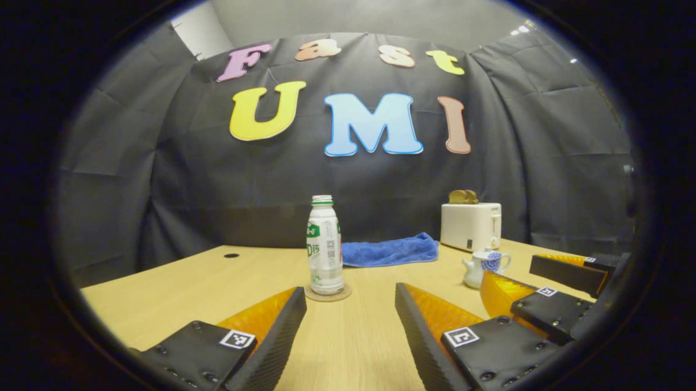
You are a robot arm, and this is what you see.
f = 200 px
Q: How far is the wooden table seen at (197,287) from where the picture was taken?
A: That's 32.2 centimetres.
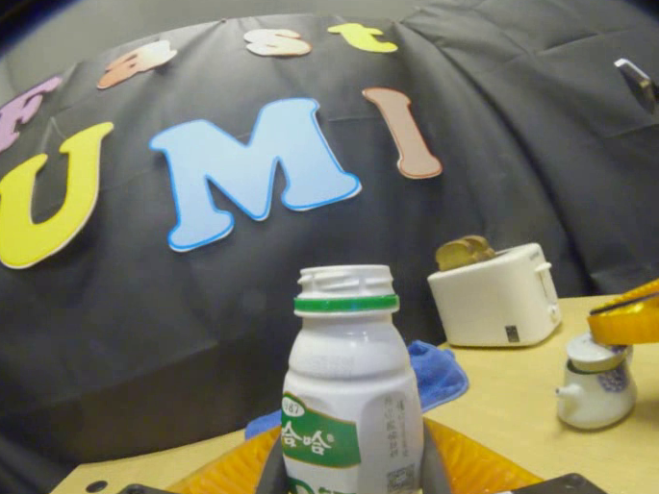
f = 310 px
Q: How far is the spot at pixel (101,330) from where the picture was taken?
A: That's 45.9 centimetres.
